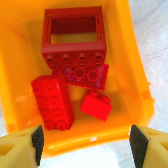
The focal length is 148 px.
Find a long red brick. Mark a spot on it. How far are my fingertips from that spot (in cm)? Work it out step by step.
Where the fingertips would meet: pixel (86, 134), depth ~ 9.3 cm
Long red brick: pixel (53, 102), depth ~ 15.8 cm
Forward = object depth - fingertip depth = 15.8 - 9.3 = 6.5 cm
Right of the fingertips ~ -3.5 cm
Down from the fingertips ~ -0.9 cm
Total distance = sqrt(forward**2 + right**2 + down**2) = sqrt(6.5**2 + (-3.5)**2 + (-0.9)**2) = 7.4 cm
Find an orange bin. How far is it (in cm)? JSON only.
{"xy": [131, 62], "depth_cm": 11.9}
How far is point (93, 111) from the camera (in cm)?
16.3
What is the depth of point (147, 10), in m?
0.192
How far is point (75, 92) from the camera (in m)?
0.193
